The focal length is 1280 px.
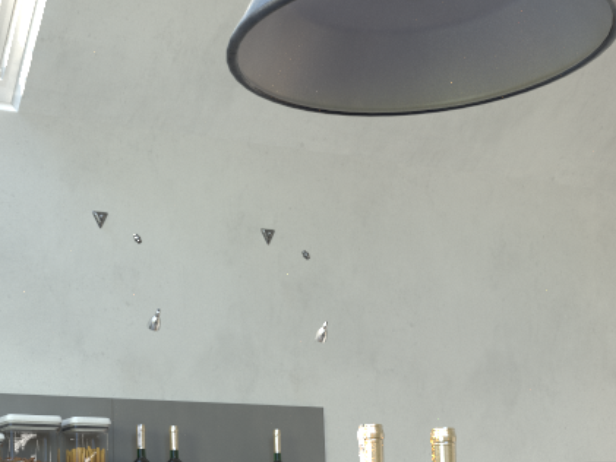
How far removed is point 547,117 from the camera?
16.0 feet

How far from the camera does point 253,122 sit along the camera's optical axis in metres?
4.38

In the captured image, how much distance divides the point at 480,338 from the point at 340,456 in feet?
2.46

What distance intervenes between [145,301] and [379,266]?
0.92 m

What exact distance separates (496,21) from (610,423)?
11.6ft

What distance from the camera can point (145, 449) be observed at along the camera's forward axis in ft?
12.9

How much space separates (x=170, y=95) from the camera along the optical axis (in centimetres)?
419

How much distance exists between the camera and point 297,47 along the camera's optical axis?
1.65m

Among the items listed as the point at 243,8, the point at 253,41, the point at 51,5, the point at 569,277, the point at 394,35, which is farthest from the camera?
the point at 569,277

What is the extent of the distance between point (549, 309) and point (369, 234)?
0.80 m

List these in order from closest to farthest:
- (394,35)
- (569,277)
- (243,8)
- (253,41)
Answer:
1. (253,41)
2. (394,35)
3. (243,8)
4. (569,277)

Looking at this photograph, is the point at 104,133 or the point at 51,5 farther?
the point at 104,133

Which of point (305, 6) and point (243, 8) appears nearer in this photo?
point (305, 6)

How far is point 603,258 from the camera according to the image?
5127 mm

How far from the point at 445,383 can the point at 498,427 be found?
266 millimetres

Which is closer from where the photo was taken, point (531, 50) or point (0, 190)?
point (531, 50)

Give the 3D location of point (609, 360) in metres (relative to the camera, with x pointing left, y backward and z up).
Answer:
(-1.12, -5.03, -0.50)

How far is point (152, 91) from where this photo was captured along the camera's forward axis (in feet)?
13.6

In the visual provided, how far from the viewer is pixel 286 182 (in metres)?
4.45

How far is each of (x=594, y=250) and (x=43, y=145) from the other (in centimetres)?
221

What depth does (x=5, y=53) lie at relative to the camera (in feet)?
13.1

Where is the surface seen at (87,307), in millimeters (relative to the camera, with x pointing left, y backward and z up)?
(680, -3951, -230)

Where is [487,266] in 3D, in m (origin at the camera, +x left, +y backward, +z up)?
(-0.64, -4.82, -0.14)
